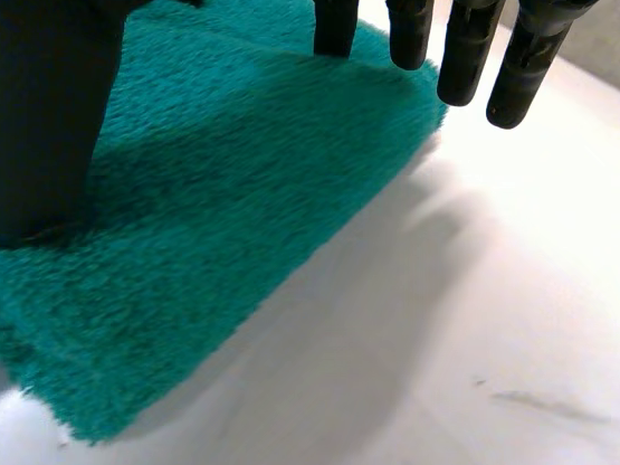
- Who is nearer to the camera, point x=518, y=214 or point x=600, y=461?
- Point x=600, y=461
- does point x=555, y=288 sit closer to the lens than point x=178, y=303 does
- No
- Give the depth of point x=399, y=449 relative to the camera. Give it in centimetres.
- 11.8 cm
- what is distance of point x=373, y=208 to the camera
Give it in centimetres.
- 18.8 cm
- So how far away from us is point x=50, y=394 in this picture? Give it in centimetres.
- 9.6 cm
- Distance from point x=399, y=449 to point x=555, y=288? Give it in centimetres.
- 11.1 cm
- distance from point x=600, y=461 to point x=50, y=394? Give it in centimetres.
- 15.3 cm
